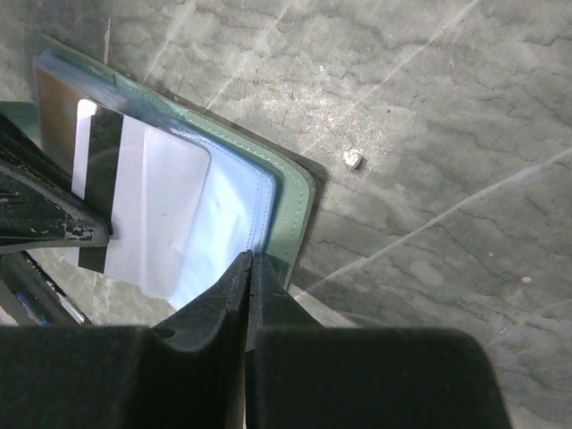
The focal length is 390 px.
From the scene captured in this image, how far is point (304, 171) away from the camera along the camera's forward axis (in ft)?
0.422

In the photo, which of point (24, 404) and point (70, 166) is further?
point (70, 166)

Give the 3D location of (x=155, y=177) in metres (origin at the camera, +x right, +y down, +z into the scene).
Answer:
(-0.052, -0.015, 0.152)

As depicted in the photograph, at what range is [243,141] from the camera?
13.6cm

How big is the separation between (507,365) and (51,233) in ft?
0.580

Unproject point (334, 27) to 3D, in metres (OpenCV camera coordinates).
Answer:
(0.013, -0.051, 0.106)

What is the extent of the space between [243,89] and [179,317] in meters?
0.080

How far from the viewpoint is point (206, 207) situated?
0.501 feet

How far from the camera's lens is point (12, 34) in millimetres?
196

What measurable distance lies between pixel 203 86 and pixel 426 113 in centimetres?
7.9

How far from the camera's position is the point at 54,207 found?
157 mm

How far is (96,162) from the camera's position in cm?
15.4

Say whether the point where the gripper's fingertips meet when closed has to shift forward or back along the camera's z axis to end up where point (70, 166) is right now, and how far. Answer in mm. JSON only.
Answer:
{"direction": "forward", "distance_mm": 24}

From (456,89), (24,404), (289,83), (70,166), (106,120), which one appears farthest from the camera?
(70,166)

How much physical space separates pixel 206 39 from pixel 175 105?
0.030 meters

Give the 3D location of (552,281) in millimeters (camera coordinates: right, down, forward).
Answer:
(68, 17, 101)

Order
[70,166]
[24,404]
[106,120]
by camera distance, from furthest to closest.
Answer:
[70,166] > [106,120] > [24,404]

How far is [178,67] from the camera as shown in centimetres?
14.2

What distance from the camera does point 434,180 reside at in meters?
0.108

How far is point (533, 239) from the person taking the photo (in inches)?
3.93

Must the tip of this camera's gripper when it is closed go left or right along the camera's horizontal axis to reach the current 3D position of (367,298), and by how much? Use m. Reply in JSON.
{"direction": "right", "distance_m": 0.041}

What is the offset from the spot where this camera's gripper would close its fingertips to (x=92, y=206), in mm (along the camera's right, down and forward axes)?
(-71, -22, 16)

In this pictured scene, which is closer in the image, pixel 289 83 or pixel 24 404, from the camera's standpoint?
pixel 24 404

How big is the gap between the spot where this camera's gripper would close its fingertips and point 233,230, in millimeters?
14

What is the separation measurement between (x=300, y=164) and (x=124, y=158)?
2.86 inches

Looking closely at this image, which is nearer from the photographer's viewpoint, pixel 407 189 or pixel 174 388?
pixel 174 388

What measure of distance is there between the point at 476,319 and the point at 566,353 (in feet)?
0.072
